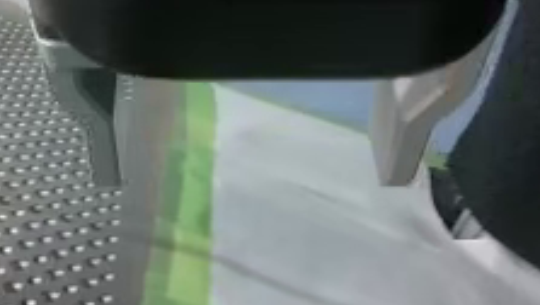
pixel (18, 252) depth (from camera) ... 410 mm.
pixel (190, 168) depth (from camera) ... 594 mm.
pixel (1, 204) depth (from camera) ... 447 mm.
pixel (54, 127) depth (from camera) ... 565 mm.
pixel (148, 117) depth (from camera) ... 654 mm.
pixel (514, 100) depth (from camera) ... 778 mm.
